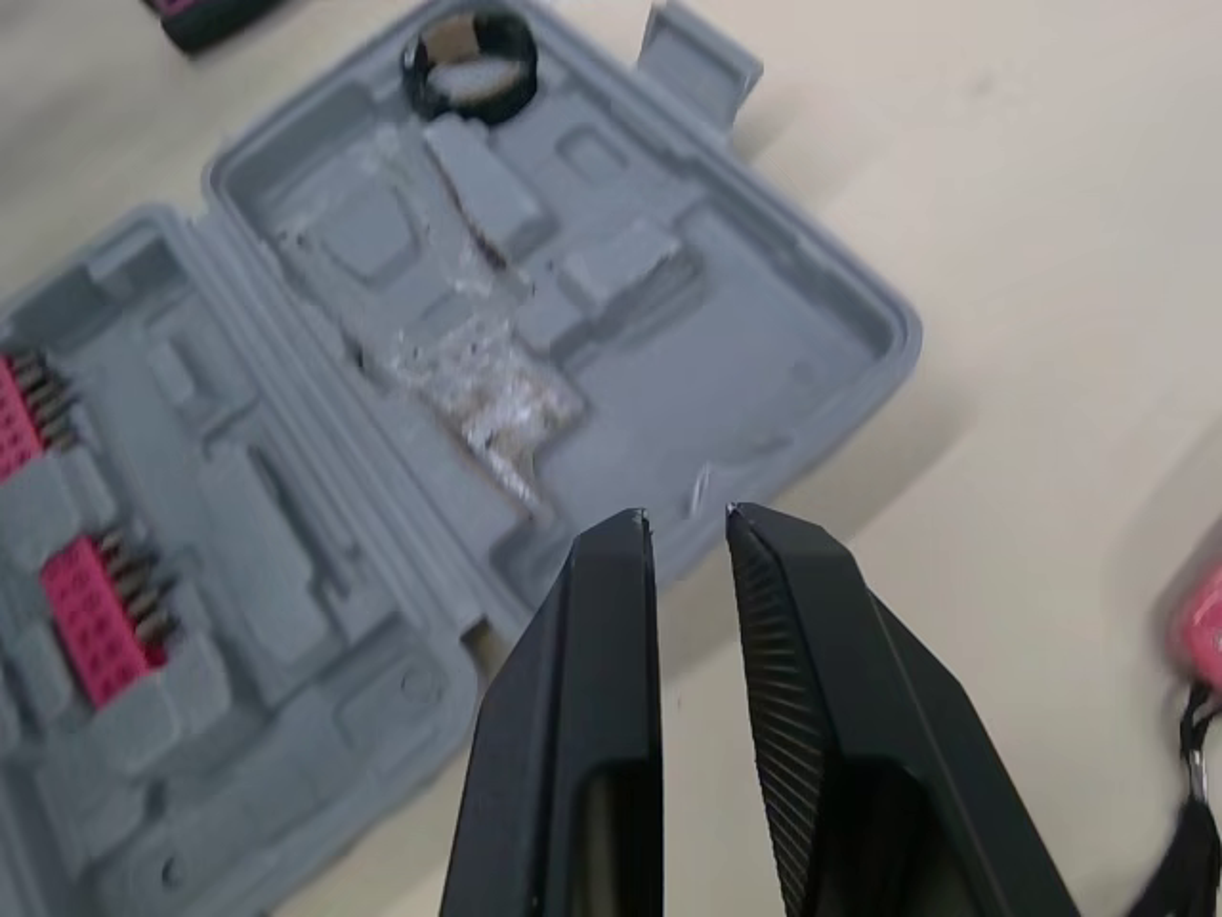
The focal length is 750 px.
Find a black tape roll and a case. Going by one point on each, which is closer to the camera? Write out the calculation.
Black tape roll: at (485, 33), depth ≈ 24.7 cm
Case: at (434, 344), depth ≈ 21.3 cm
Compare the depths: 21.3 < 24.7
Closer to the camera: case
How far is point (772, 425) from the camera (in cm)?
18.2
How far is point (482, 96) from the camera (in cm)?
23.4
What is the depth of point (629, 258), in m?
0.200
